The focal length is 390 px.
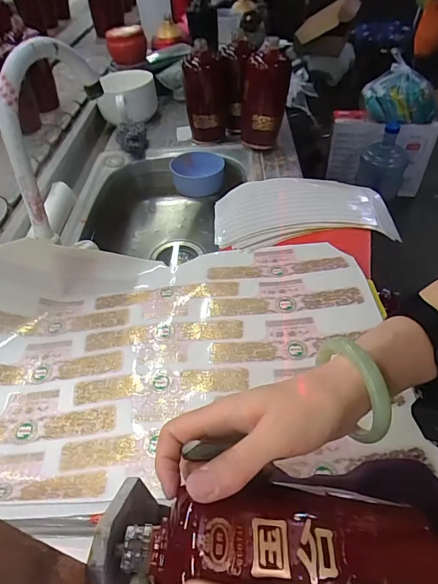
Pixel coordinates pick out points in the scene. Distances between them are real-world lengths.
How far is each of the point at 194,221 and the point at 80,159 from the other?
0.29 metres

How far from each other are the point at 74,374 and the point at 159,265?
0.20 meters

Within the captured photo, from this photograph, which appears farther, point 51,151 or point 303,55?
point 303,55

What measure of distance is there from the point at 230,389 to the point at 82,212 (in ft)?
1.42

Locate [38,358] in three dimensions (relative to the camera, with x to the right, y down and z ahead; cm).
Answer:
(-21.5, 7.9, 46.1)

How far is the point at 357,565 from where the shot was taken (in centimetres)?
22.7

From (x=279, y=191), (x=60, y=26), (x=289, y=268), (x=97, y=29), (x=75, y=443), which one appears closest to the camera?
(x=75, y=443)

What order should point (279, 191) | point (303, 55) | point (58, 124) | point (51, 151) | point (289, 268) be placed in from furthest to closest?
point (303, 55), point (58, 124), point (51, 151), point (279, 191), point (289, 268)

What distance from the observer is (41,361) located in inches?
17.98

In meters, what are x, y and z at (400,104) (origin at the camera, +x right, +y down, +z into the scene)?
(0.888, -0.917, 1.886)

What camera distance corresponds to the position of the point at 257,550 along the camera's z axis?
0.21 metres

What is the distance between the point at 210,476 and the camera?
21.9 cm

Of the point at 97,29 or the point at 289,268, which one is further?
the point at 97,29

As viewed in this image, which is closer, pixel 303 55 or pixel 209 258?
pixel 209 258

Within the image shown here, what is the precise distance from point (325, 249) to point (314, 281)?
0.08 m

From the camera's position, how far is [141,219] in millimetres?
797

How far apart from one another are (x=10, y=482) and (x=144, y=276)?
0.30 meters

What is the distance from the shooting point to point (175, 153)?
830mm

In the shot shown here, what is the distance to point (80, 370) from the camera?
442 millimetres

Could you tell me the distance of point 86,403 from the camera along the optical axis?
1.361 feet

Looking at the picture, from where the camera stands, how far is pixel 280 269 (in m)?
0.54

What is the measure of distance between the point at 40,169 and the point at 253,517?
766mm

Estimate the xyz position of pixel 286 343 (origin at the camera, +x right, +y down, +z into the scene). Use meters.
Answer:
(0.078, 0.060, 0.444)
